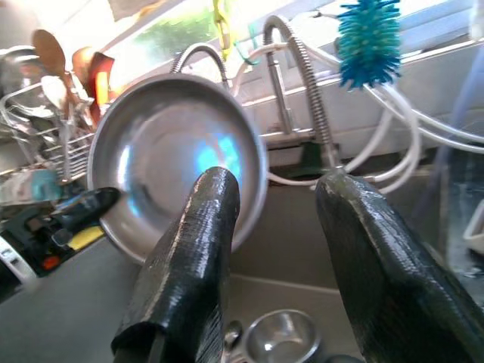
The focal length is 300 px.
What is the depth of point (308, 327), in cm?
46.7
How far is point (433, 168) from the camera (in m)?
0.36
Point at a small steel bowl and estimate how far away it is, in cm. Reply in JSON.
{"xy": [283, 336], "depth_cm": 48.5}
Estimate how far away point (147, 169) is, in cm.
33.5
